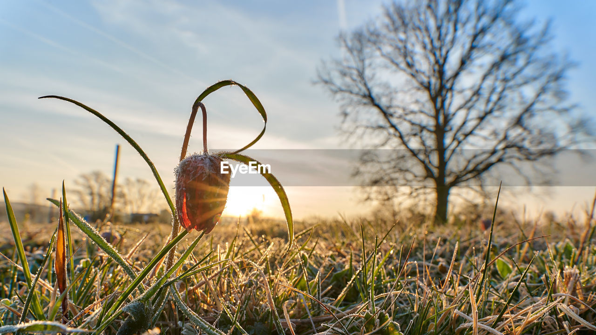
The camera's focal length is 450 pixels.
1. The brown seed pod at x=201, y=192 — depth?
19.3 cm.
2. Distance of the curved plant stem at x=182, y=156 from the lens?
20.8 cm.
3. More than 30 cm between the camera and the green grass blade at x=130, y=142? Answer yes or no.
No.
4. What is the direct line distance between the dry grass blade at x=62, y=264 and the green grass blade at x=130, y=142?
6.2 cm.
